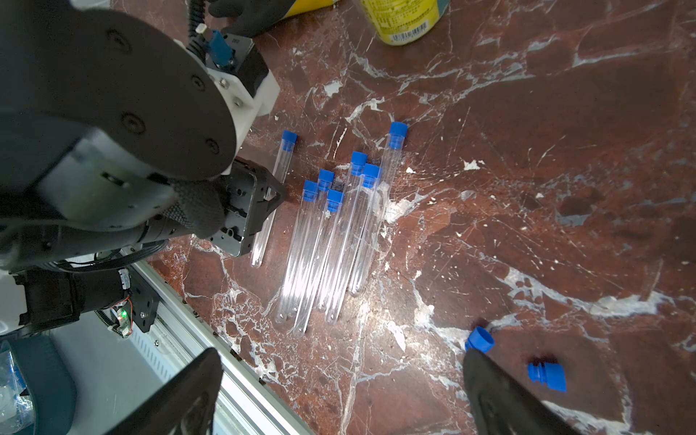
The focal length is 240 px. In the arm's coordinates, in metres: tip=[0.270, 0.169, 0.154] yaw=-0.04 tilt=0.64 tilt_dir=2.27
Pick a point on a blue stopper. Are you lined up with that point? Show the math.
Blue stopper: at (547, 373)
Going straight down, the gripper lands at: (412, 277)
Offset right in the picture ≈ 0.096 m
Offset up in the picture ≈ -0.051 m
Picture right, in the arm's axes = (cos(yaw), sin(yaw)) = (cos(-0.04), sin(-0.04)) = (0.999, -0.040)
Picture up, in the arm's axes = (-sin(yaw), cos(yaw)) = (0.040, 0.999)
Move = offset right × picture right + offset up × picture up = 0.096 × (0.999, -0.040) + (-0.051) × (0.040, 0.999) = (0.094, -0.055) m
New position = tip + move = (0.270, 0.169) + (0.094, -0.055) = (0.364, 0.114) m
Distance to move = √(0.094² + (-0.055)²) = 0.109 m
Lined up (within 0.02 m)? 0.109 ≥ 0.02, so no
